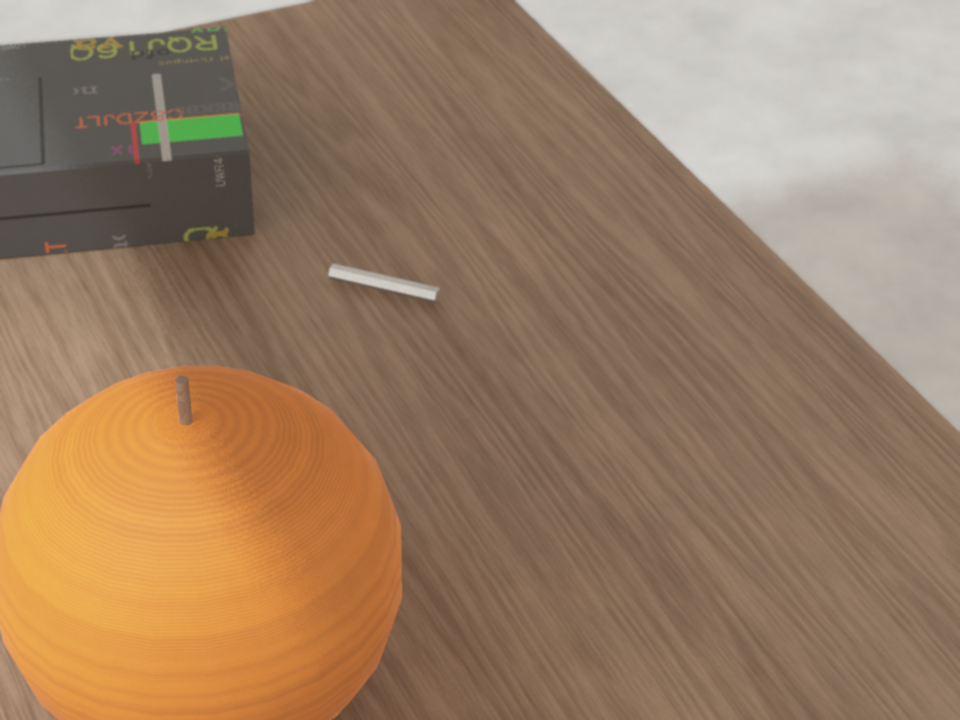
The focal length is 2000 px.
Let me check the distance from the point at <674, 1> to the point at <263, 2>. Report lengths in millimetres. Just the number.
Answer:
262
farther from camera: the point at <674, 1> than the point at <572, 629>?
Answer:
yes
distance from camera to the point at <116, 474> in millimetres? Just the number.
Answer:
371
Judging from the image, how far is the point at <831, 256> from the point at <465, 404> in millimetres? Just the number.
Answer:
585
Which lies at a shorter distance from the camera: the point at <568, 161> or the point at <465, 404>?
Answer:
point at <465, 404>
